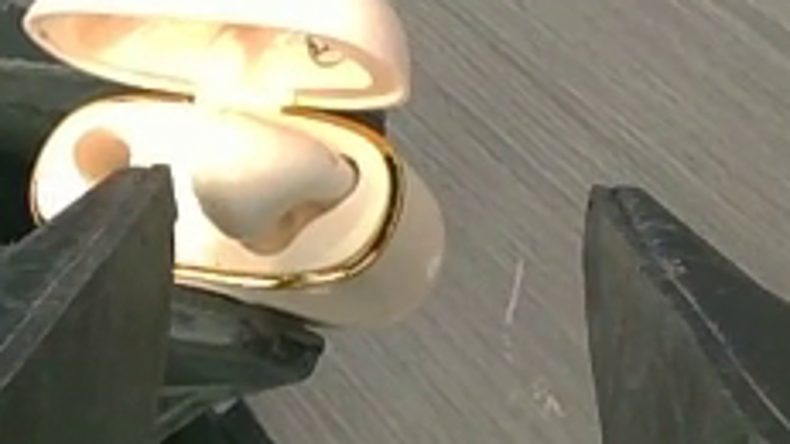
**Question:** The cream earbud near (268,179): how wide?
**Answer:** 17 mm

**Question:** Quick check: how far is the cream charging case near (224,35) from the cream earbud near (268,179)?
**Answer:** 21 mm

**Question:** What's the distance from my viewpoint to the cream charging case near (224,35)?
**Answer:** 168 mm

